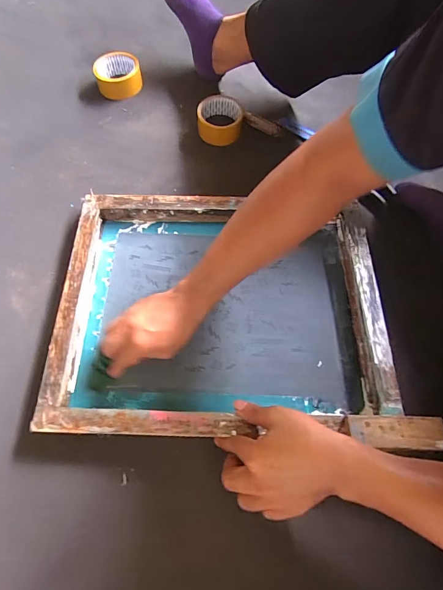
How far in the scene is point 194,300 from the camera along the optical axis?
0.45 metres

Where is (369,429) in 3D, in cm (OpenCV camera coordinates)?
(17.0, 15.1, 44.8)

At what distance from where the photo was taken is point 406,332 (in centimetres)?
52.6

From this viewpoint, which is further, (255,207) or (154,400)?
(154,400)

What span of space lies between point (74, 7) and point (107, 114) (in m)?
0.41

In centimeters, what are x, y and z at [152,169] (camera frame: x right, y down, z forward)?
(-13.0, -23.8, 61.9)

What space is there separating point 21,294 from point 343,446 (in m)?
0.49

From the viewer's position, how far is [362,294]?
1.715 ft

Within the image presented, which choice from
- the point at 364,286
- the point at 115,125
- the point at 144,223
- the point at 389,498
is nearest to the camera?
the point at 389,498

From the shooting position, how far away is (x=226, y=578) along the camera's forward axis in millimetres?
442

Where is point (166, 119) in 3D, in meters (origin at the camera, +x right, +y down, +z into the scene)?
(-0.111, -0.356, 0.654)

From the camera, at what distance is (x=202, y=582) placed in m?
0.44

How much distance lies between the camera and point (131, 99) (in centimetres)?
67.0

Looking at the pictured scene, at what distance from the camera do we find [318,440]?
1.315ft

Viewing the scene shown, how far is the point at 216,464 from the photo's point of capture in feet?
1.59

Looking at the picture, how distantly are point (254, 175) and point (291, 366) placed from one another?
1.119 feet

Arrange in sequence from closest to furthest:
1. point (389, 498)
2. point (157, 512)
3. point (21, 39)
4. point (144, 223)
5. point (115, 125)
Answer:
point (389, 498)
point (157, 512)
point (144, 223)
point (115, 125)
point (21, 39)

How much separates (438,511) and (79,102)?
2.705 feet

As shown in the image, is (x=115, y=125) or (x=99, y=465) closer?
(x=99, y=465)

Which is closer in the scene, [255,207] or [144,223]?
[255,207]

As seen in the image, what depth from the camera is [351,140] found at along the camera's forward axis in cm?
34.0

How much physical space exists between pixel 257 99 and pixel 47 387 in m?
0.68

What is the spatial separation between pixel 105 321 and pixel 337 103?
59.4cm
